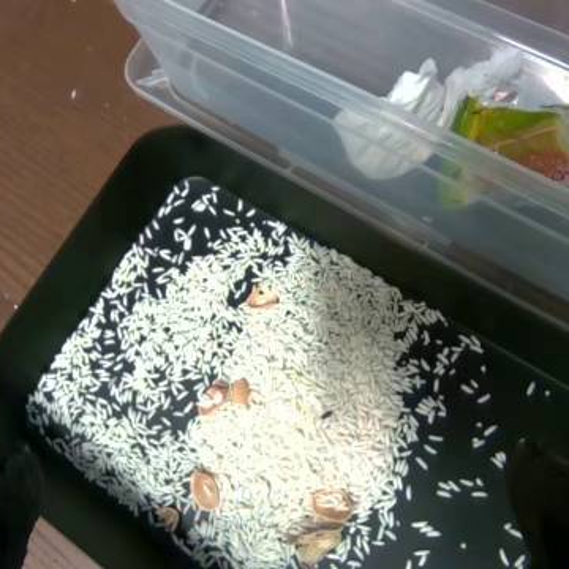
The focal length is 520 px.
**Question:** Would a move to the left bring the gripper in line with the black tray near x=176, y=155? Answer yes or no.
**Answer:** Yes.

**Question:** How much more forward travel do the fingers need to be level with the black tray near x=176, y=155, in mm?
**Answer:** 204

